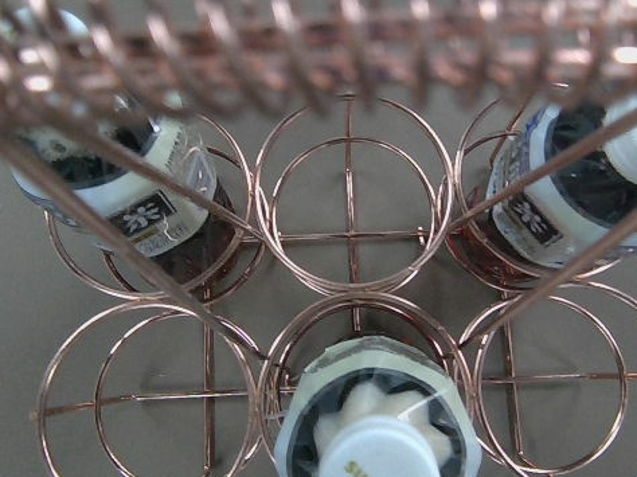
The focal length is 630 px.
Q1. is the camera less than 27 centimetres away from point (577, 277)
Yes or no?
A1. no

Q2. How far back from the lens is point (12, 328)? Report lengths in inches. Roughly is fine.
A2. roughly 15 inches

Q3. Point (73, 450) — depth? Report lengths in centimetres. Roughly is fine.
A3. roughly 36 centimetres

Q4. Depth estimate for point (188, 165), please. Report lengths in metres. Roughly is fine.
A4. roughly 0.23 metres

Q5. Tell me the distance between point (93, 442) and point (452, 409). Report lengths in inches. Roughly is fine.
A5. roughly 10 inches

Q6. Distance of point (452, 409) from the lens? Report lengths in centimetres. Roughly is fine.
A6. roughly 19 centimetres

